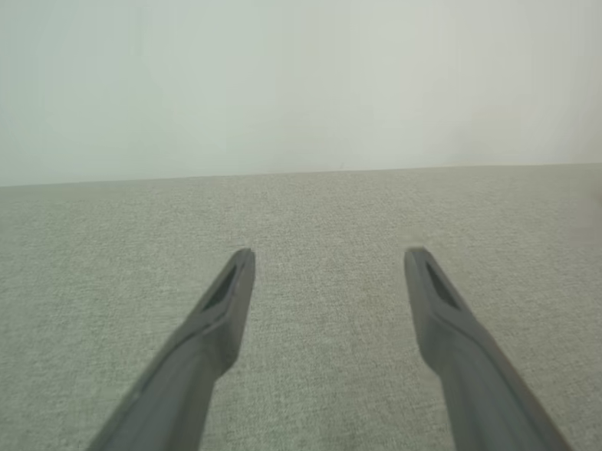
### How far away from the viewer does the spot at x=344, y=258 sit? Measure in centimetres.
24.9 centimetres.

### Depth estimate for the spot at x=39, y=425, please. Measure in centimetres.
15.0 centimetres.

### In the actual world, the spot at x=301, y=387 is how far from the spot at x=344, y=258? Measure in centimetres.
10.2 centimetres.

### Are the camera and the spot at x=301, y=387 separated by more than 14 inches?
No.

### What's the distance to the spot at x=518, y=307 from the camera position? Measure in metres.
0.213 metres.

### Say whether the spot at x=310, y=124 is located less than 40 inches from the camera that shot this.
Yes.

